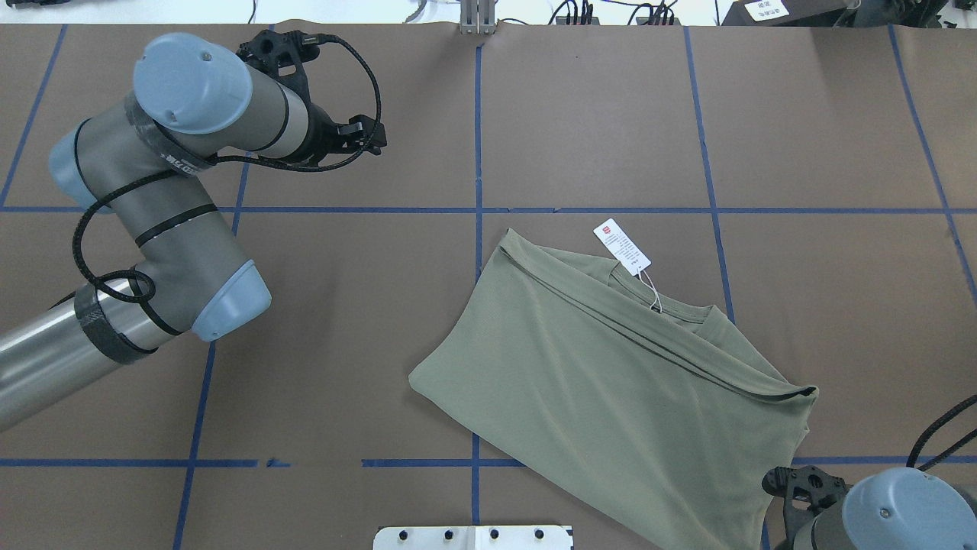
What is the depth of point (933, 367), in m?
0.819
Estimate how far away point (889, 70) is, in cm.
102.1
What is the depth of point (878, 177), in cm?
93.1
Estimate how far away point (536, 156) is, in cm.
93.6
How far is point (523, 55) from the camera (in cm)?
101.9
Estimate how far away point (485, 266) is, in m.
0.854
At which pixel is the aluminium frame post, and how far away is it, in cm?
(477, 17), 99.4 cm
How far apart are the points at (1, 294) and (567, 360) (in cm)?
88.0
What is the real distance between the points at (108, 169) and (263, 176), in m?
0.484
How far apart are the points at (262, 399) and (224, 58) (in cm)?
52.4
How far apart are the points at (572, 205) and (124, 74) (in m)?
0.856
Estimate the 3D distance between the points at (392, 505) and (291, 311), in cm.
32.8
